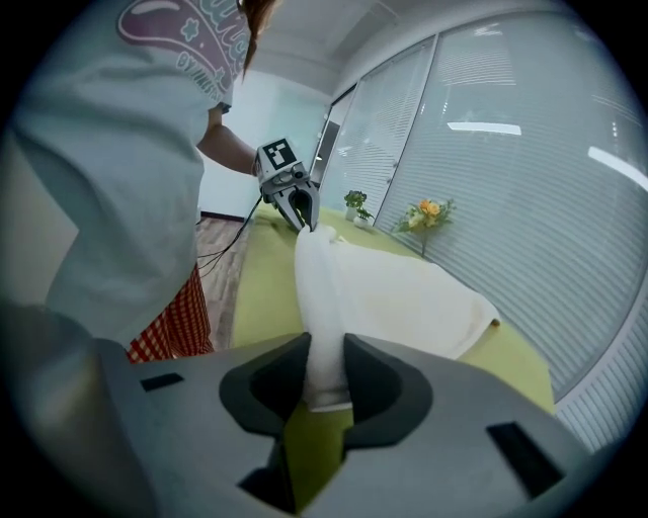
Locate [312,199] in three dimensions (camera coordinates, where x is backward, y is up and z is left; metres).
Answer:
(-0.313, 0.124, 0.031)

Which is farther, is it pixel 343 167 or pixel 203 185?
pixel 203 185

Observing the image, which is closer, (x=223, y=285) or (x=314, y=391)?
(x=314, y=391)

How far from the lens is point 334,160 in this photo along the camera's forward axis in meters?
1.468

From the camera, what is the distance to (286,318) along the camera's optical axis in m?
0.128

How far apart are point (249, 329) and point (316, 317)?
0.055 meters

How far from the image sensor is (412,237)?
2.024 ft

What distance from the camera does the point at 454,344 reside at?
134 millimetres

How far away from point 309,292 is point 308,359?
0.202 feet

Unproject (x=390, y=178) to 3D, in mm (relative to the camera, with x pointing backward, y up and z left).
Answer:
(-765, 446, -357)

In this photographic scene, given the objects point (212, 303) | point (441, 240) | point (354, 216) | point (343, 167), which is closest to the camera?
point (441, 240)

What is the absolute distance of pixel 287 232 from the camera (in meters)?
0.320

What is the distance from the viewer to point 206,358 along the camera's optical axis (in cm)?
5.3

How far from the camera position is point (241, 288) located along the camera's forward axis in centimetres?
14.0

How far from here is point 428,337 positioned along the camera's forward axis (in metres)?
0.139

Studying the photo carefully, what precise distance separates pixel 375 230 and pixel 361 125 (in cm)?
105.7

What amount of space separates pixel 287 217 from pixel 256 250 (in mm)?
120
